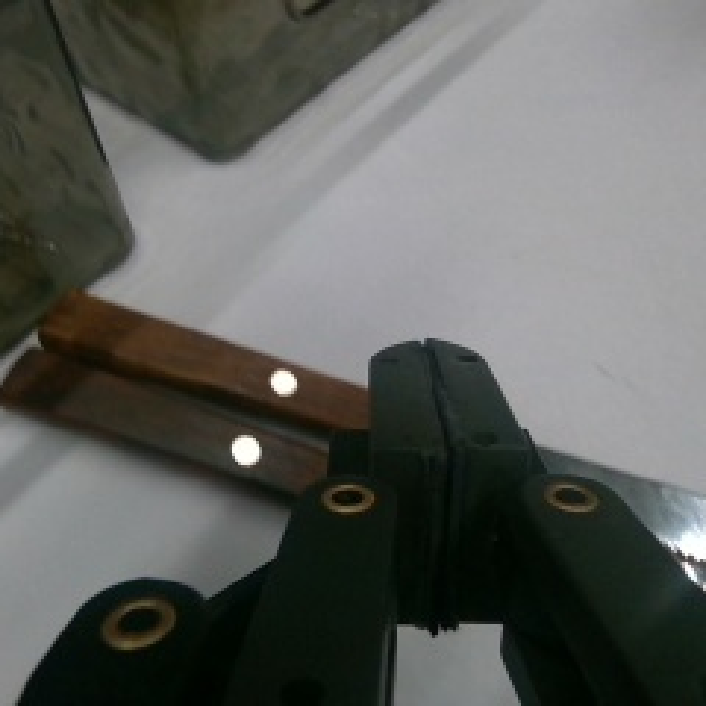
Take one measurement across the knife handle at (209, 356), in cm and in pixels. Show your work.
Real size ≈ 1.3 cm
Opposite edges: (198, 391), (216, 338)
Apparent size = √((216 - 198)² + (391 - 338)²) = 56 px
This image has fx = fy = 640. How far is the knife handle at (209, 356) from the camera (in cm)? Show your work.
Depth = focal length × real size / apparent size = 640 × 1.3 / 56 = 14.9 cm
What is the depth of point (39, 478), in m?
0.14
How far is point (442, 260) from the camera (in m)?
0.18
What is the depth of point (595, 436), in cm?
15.2
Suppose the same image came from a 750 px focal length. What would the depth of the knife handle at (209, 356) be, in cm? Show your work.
Depth = focal length × real size / apparent size = 750 × 1.3 / 56 = 17.4 cm
